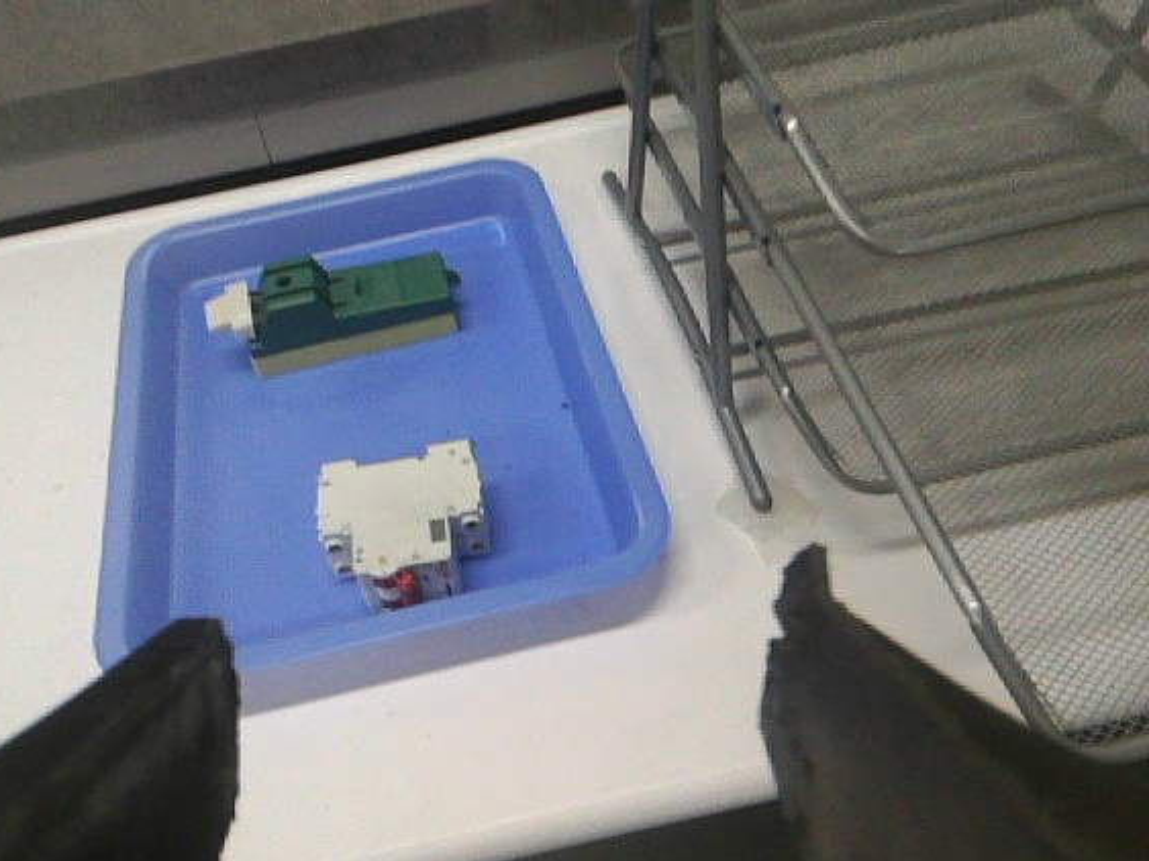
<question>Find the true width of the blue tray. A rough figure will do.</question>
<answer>Around 258 mm.</answer>
